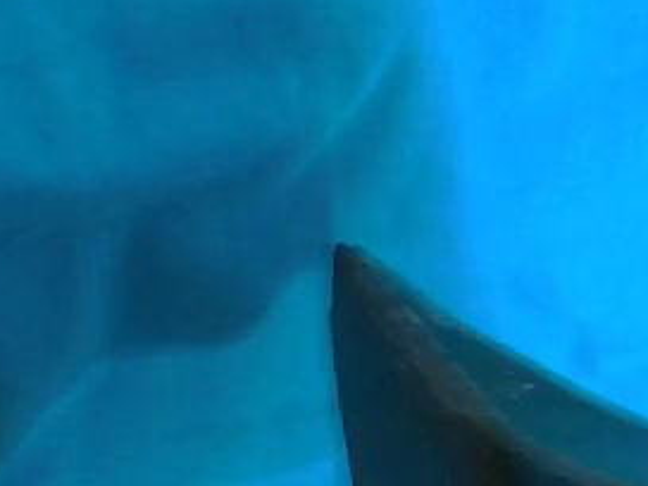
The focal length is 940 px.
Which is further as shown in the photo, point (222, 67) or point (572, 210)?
point (572, 210)

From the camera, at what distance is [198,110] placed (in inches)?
5.48

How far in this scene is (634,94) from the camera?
0.207 m

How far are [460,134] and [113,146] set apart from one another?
0.072 metres

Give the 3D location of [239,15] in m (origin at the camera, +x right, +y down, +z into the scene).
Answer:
(-0.013, -0.035, 0.139)

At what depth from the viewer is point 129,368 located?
0.151 meters

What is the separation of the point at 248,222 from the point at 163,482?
0.047 metres

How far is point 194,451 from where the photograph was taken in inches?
6.37

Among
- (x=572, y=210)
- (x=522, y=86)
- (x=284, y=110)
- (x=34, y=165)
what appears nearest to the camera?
(x=34, y=165)

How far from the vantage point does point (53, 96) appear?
12.5 centimetres

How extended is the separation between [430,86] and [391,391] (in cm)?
7.4

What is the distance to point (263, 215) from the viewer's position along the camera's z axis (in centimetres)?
15.4

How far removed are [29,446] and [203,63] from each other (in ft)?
0.214

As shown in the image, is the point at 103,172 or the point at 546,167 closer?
the point at 103,172

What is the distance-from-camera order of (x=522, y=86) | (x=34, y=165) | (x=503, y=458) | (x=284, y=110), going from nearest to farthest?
(x=503, y=458), (x=34, y=165), (x=284, y=110), (x=522, y=86)

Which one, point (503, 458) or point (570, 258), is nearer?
point (503, 458)

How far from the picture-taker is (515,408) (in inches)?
3.44

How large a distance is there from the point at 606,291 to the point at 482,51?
0.250 ft

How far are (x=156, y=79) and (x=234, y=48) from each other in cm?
1.4

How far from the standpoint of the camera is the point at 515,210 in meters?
0.197

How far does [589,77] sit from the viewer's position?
0.647ft

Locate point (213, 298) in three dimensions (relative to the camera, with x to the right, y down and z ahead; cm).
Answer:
(-1.8, 0.9, 15.5)

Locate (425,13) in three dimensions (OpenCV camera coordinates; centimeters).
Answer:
(1.7, -3.9, 16.1)
